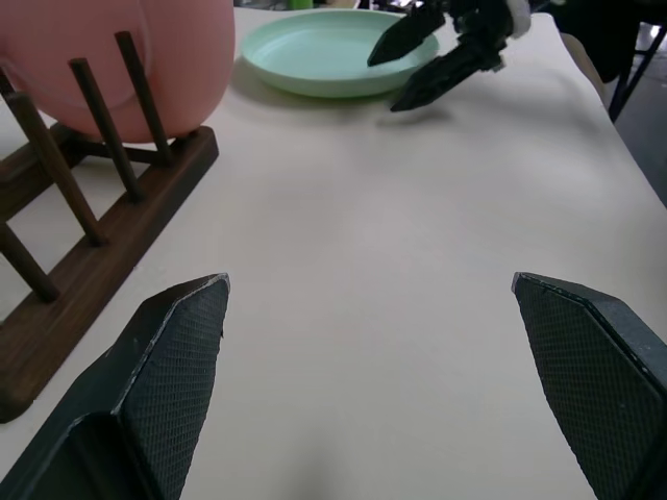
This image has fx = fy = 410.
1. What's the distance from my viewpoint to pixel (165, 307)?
~7.5 centimetres
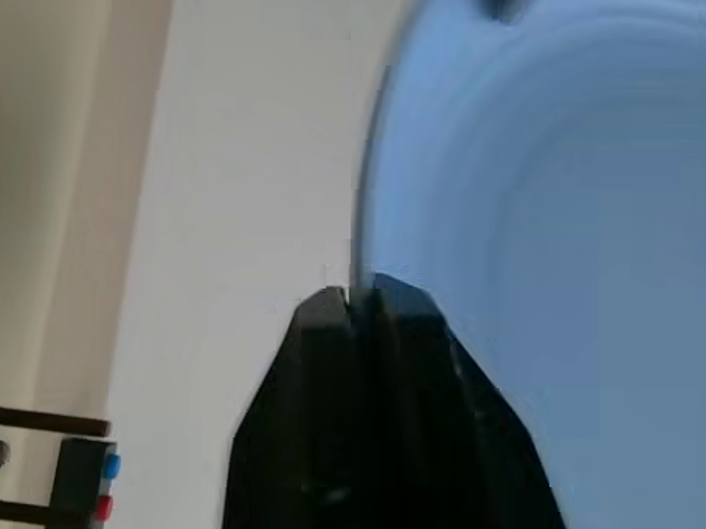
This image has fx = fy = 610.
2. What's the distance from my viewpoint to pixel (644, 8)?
~15.5 centimetres
